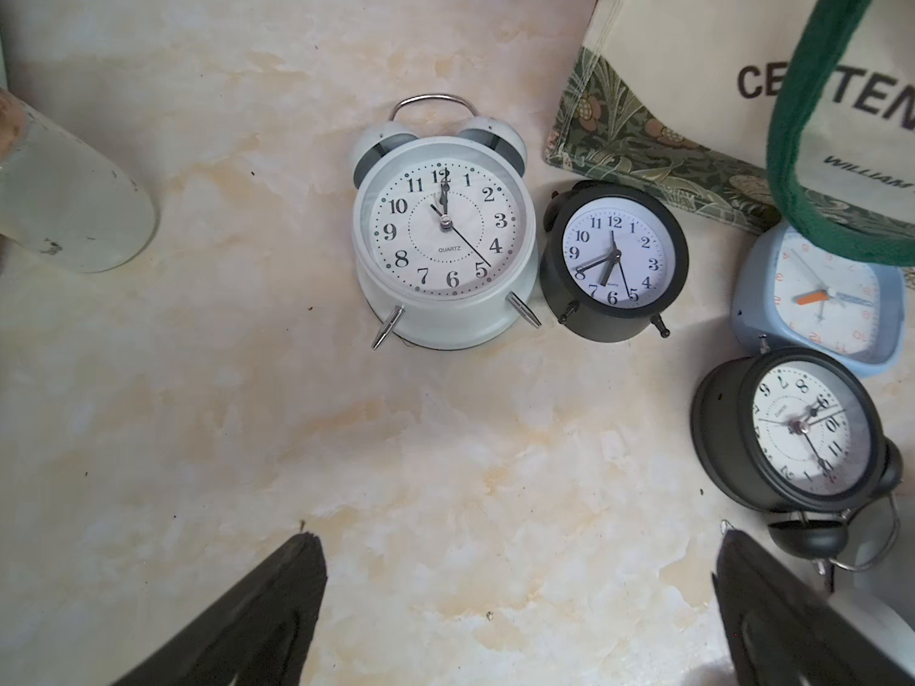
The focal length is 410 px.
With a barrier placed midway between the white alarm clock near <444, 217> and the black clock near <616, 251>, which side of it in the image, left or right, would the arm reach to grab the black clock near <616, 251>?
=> Right.
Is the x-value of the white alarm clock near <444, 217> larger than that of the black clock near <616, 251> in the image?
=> No.
